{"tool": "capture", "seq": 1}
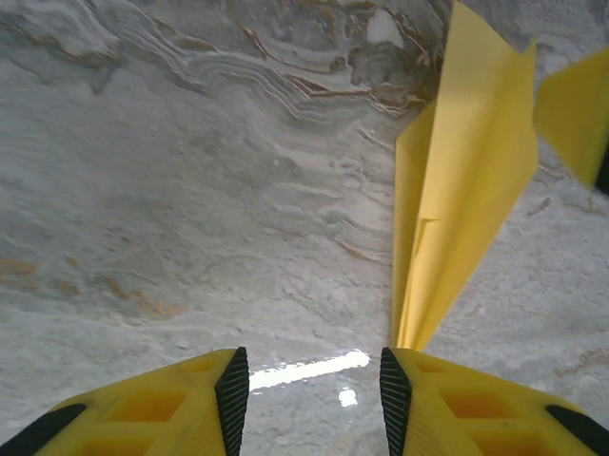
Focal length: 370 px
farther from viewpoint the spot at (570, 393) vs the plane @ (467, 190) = the spot at (570, 393)
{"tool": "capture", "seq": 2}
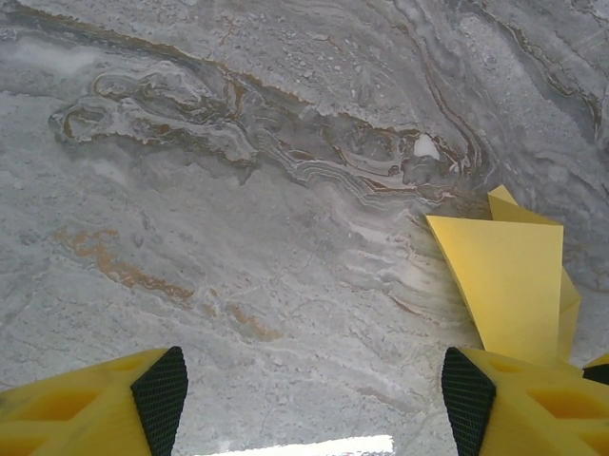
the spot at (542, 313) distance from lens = 23.5 centimetres
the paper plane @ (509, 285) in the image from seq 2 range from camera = 23.5 centimetres
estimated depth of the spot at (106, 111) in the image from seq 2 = 19.5 centimetres
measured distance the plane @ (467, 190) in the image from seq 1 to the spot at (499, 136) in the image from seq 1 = 3.6 centimetres
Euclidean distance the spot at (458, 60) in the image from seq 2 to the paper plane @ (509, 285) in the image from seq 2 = 17.6 centimetres
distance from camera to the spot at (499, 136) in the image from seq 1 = 20.1 centimetres
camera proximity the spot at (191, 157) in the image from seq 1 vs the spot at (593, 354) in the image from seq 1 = the spot at (191, 157) in the image from seq 1
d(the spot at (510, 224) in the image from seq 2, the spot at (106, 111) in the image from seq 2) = 24.4 centimetres
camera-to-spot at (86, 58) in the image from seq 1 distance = 13.5 centimetres
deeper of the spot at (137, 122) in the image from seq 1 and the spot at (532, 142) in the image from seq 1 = the spot at (532, 142) in the image from seq 1
